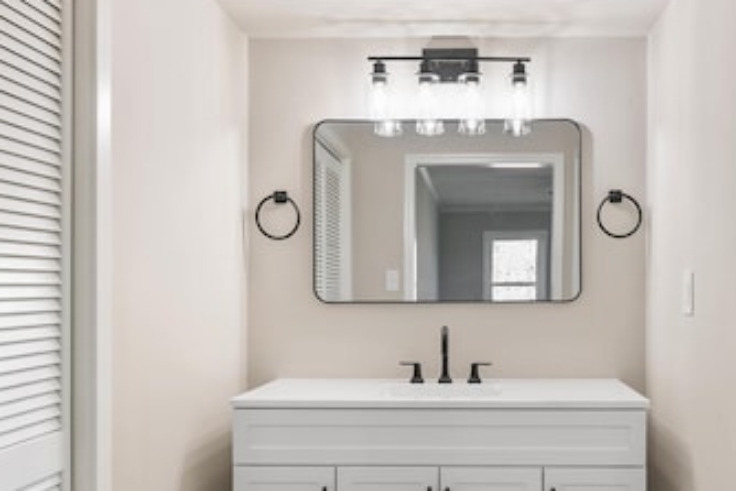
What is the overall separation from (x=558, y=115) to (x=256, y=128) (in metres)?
1.08

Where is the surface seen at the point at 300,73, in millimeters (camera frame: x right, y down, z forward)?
(-230, -609, 3121)

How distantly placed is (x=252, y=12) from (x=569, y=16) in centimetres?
103

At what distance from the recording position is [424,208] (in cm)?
305

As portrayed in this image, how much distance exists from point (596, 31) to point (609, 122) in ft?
1.03

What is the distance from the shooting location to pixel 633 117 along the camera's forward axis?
9.77ft

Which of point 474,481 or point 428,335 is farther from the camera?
point 428,335

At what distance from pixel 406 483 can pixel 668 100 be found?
4.69 feet

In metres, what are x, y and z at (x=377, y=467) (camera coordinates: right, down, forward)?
(0.03, 0.65, 2.44)

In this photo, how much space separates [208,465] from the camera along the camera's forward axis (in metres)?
2.63

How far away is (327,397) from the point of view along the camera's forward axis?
99.5 inches

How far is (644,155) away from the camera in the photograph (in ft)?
9.68

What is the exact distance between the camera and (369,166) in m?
3.08

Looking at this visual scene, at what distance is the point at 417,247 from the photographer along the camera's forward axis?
3043 mm

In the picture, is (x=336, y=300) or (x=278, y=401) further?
(x=336, y=300)

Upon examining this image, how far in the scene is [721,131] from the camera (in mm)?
2004

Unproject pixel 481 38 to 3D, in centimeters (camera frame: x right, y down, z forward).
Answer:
(41, -74, 305)

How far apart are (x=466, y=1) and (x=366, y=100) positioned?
0.58 m

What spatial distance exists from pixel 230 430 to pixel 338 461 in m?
0.55

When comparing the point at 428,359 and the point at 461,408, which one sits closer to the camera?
the point at 461,408

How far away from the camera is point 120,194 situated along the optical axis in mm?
2023
